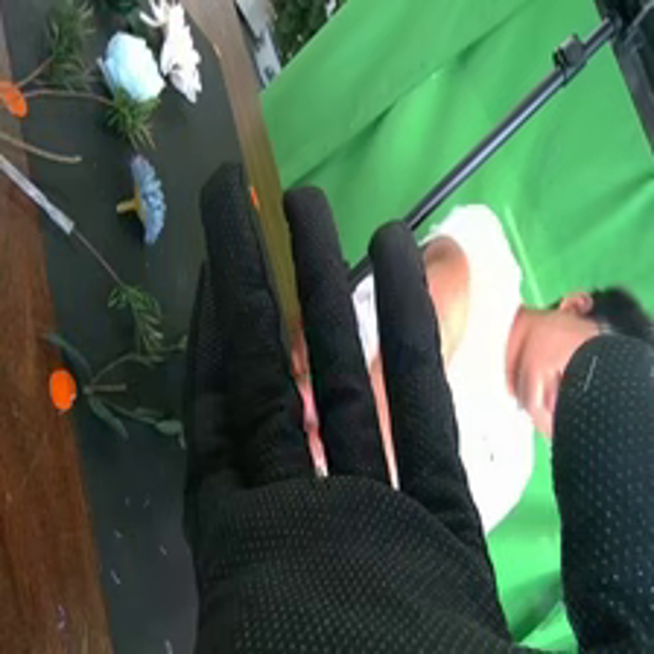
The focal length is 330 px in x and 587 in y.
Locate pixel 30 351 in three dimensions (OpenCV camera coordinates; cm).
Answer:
(-14.7, 0.8, 16.0)

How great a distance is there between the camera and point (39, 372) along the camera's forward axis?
0.161 metres

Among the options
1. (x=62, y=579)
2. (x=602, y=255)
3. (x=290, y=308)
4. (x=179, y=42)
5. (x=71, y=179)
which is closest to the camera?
(x=62, y=579)

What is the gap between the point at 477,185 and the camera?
115.9 cm

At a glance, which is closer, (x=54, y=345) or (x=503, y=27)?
(x=54, y=345)

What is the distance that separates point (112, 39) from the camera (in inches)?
10.28

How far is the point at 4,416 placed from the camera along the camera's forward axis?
5.70 inches

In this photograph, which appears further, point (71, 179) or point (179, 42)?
point (179, 42)

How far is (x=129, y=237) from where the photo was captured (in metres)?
0.235

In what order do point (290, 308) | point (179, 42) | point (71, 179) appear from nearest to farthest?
point (71, 179) < point (179, 42) < point (290, 308)

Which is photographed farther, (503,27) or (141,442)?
(503,27)

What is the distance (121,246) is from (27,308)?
0.220 ft

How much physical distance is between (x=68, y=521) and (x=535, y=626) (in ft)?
4.799

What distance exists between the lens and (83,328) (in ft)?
0.612

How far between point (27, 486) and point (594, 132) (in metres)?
1.410

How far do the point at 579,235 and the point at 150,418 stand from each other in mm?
1325

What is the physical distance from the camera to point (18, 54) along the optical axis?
19.6 cm

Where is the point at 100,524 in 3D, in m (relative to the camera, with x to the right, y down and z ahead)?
(-0.117, 0.057, 0.167)

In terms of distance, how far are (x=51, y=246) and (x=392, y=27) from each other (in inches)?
54.77

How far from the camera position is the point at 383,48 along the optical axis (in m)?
1.345

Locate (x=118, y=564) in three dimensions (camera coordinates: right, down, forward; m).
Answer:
(-0.110, 0.070, 0.169)

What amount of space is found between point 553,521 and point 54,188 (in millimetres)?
1408

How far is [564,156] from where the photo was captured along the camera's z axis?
1.094m
